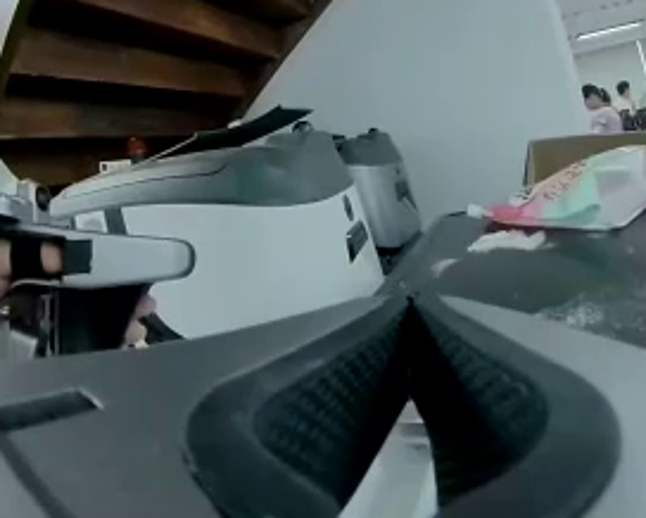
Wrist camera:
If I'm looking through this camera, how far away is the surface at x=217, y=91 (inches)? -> Depth: 65.9 in.
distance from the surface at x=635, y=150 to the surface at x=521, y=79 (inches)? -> The distance is about 46.4 in.
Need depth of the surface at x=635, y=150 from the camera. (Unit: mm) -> I'd say 365 mm.
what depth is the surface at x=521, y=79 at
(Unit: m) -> 1.268 m, roughly.
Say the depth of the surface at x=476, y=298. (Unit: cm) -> Its depth is about 33.4 cm.
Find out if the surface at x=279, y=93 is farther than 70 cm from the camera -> yes
